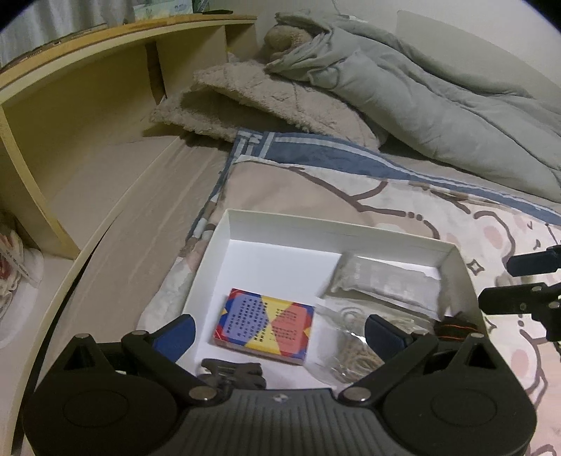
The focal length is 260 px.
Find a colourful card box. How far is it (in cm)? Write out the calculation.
Location: (265, 324)
Edge pixels: (219, 316), (309, 336)
Size in pixels = √((309 - 219)² + (336 - 316)²) = 92 px
True size ≈ 9.0 cm
Distance = focal length · true size / size in pixels = 260 · 9.0 / 92 = 25.4 cm
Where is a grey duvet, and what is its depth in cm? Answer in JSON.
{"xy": [420, 102], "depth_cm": 47.0}
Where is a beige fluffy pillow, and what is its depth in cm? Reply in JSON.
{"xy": [266, 102], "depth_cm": 42.9}
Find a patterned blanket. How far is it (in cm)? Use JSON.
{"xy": [315, 186], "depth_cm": 41.7}
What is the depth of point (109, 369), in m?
0.065
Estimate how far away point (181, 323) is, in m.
0.122
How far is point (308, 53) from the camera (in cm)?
37.9
